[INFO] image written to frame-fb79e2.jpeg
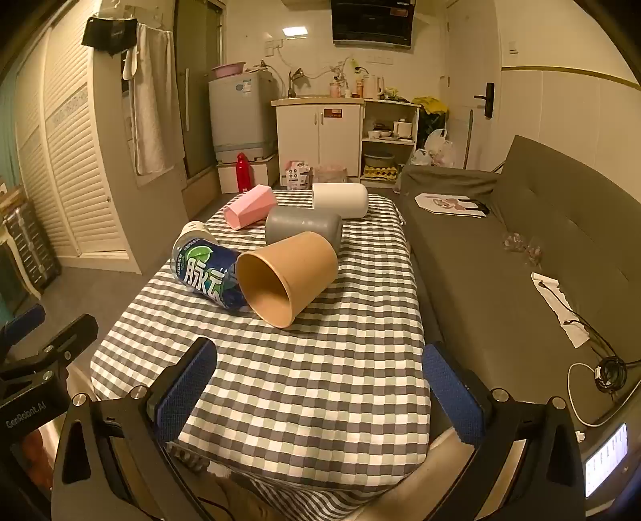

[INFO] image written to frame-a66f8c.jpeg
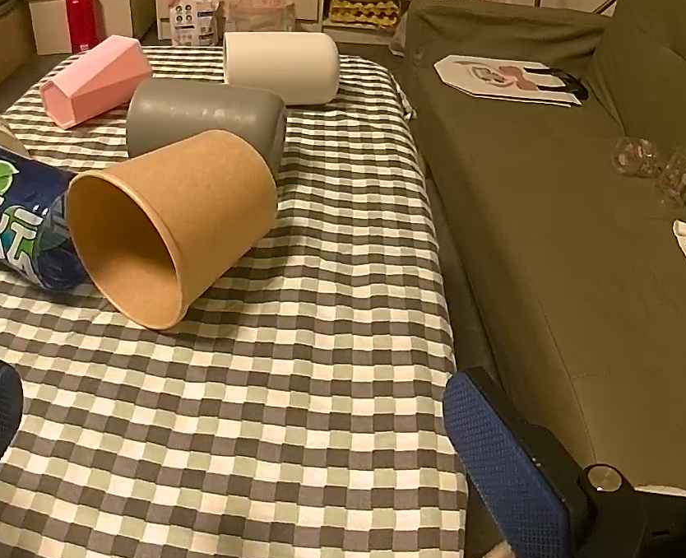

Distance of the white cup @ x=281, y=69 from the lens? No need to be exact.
Roughly 40 centimetres
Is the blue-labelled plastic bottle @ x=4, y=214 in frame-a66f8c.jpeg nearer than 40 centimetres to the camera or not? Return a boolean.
True
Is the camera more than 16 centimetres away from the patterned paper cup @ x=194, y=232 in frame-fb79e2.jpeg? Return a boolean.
True
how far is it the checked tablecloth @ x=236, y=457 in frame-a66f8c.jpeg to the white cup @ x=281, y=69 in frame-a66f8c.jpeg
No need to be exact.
Roughly 32 centimetres
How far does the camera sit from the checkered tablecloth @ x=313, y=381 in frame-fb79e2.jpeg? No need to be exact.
Roughly 21 centimetres
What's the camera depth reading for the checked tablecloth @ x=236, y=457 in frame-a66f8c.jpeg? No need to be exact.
Roughly 21 centimetres
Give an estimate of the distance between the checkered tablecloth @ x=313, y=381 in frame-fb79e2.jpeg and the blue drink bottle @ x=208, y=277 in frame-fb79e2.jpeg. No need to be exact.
Roughly 15 centimetres
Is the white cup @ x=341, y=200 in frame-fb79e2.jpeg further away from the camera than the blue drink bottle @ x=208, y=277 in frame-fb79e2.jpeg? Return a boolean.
True
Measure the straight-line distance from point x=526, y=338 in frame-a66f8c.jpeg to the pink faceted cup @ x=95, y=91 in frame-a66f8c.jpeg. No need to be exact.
Roughly 56 centimetres
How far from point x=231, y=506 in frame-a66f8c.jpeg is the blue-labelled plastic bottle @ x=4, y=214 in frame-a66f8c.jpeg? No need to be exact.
Roughly 18 centimetres
